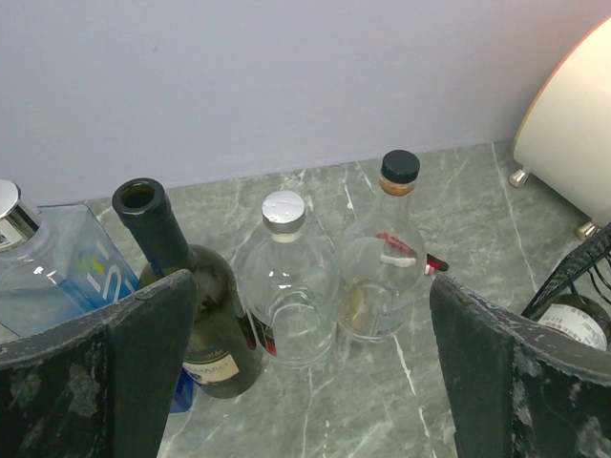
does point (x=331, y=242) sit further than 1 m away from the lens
No

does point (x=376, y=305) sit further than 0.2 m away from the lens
Yes

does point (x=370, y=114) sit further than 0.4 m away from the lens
Yes

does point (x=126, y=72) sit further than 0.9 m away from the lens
No

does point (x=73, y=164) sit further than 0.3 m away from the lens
Yes

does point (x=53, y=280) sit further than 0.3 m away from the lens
No

